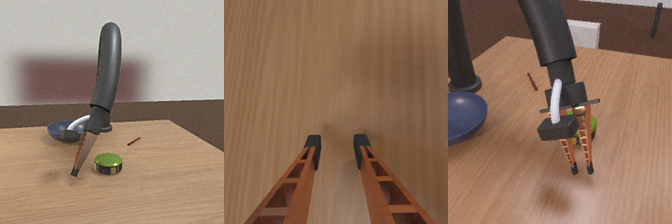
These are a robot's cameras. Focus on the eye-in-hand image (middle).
Prompt: Compute the depth of pixel x=408, y=89 in camera coordinates.
Response: 9.8 centimetres.

Prompt: Please report the distance between the lens and pixel x=269, y=50.
Response: 16.4 centimetres.

Prompt: Can you tell how far pixel x=265, y=73 is from the camera?
Response: 16.1 centimetres.

Prompt: Give the depth of pixel x=290, y=93 relative to the camera.
Response: 14.2 centimetres.

